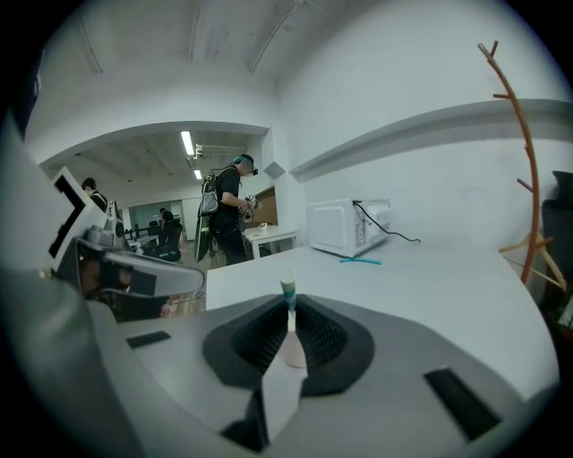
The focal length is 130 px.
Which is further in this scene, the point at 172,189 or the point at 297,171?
the point at 172,189

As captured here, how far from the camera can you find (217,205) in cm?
116.9

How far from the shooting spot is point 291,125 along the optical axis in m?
1.441

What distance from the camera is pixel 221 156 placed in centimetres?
385.4

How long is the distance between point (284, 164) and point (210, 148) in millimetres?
2455

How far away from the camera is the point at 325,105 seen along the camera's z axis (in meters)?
0.966

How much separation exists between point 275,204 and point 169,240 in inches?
85.02

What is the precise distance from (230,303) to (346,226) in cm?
48.5

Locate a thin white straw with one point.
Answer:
[286,292]

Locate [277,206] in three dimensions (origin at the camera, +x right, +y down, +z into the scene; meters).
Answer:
(-0.177, -0.316, 1.981)

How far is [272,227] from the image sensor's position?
1.941 meters

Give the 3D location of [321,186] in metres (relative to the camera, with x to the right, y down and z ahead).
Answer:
(0.352, -0.440, 1.396)

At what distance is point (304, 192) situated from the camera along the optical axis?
166.3 cm

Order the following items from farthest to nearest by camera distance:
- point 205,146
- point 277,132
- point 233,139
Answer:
point 233,139 → point 205,146 → point 277,132

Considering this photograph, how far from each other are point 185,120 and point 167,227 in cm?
201.2

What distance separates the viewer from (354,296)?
0.307 meters

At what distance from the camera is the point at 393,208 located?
0.810 m

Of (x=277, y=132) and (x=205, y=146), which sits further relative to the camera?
(x=205, y=146)
